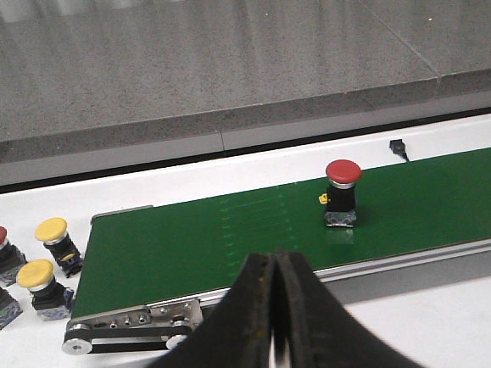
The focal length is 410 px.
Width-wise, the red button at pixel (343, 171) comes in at 38 mm.
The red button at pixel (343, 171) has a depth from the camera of 447 mm.
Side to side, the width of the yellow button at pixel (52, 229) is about 37 mm.
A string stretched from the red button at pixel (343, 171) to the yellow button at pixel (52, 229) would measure 360 mm.
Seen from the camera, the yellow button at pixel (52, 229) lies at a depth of 514 mm.
